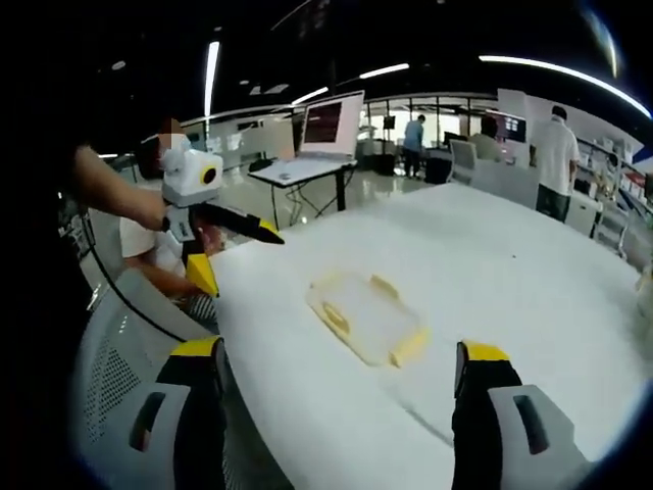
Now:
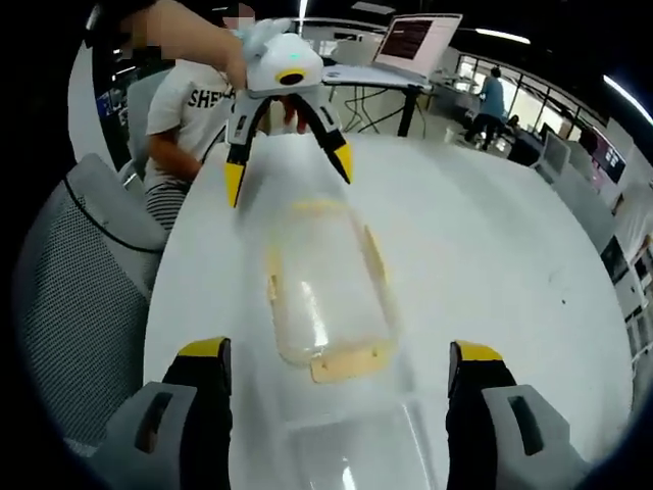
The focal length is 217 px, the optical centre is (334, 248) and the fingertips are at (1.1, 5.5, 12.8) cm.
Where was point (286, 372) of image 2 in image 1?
[373, 371]
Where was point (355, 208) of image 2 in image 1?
[351, 270]
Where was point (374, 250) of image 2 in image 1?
[386, 285]
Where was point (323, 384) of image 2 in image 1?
[401, 366]
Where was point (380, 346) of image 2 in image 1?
[417, 333]
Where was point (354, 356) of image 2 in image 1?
[407, 344]
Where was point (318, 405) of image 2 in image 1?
[407, 379]
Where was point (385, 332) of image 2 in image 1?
[414, 327]
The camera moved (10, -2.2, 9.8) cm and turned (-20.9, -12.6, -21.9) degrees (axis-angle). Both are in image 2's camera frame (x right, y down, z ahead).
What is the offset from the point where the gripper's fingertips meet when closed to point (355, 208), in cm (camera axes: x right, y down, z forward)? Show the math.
In image 1: (351, 270)
Lens distortion: small
With the camera's turn undone = (351, 270) rotated by (20.9, 12.6, 21.9) degrees = (407, 205)
Parallax in x = 407 - 355 = 52 px
Pixels from centre = 407 - 334 = 73 px
Depth = (focal length × move right - pixels from centre × move ahead) / parallax = (217 × 10 - 73 × 9.8) / 52 = (2170 - 715.4) / 52 = 1454.6 / 52 = 28.0 cm
Right of the camera = (x - centre x) × depth / focal length = (355 - 334) × 28.0 / 217 = 2.7 cm
Down from the camera = (y - centre y) × depth / focal length = (208 - 248) × 28.0 / 217 = -5.2 cm
Offset = (right, down, depth) - fingertips = (2.7, -5.2, 28.0) - (1.1, 5.5, 12.8) = (1.6, -10.7, 15.2) cm
Between the fingers? no
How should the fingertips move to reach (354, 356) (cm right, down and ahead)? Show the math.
In image 1: (407, 344)
Lens distortion: significant, but it mostly cancels in the depth
With the camera's turn undone = (407, 344) rotated by (20.9, 12.6, 21.9) degrees = (426, 293)
Parallax in x = 426 - 354 = 72 px
Pixels from centre = 426 - 334 = 92 px
Depth = (focal length × move right - pixels from centre × move ahead) / parallax = (217 × 10 - 92 × 9.8) / 72 = (2170 - 901.6) / 72 = 1268.4 / 72 = 17.6 cm
Right of the camera ≈ 1.8 cm
Down from the camera ≈ 9.6 cm
Offset = (right, down, depth) - fingertips = (1.8, 9.6, 17.6) - (1.1, 5.5, 12.8) = (0.7, 4.1, 4.8) cm
Between the fingers? no
